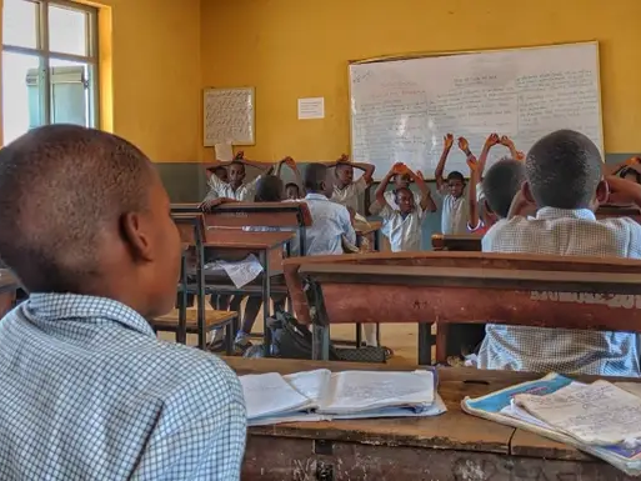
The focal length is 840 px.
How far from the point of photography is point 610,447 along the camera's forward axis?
3.57 ft

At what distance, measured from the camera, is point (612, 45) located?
776 cm

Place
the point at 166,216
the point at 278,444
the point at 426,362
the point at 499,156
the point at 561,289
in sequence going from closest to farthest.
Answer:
the point at 166,216
the point at 278,444
the point at 561,289
the point at 426,362
the point at 499,156

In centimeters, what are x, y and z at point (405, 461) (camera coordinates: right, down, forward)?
(12, 32, 119)

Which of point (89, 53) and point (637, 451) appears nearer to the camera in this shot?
point (637, 451)

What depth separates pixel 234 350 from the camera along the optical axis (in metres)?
4.36

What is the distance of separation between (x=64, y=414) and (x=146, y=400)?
8 centimetres

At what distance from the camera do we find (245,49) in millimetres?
9583

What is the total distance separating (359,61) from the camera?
8897mm

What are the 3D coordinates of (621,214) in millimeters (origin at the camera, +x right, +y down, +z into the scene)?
(1285, -112, 3520)

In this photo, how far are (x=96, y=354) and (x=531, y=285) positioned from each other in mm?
1079

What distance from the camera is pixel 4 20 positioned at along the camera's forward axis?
776cm

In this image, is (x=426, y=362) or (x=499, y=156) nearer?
(x=426, y=362)

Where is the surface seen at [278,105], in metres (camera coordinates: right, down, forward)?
(-0.47, -1.51, 9.40)

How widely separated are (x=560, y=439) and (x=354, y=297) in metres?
0.84

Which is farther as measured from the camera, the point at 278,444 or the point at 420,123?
the point at 420,123

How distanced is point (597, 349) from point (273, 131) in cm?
776

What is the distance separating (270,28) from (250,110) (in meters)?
0.94

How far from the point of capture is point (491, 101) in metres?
8.22

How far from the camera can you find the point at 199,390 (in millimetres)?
808

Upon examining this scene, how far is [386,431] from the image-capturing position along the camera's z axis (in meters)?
1.20

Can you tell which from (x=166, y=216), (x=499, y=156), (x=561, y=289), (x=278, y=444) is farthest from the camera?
(x=499, y=156)

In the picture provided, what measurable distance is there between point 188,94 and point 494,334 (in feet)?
26.6
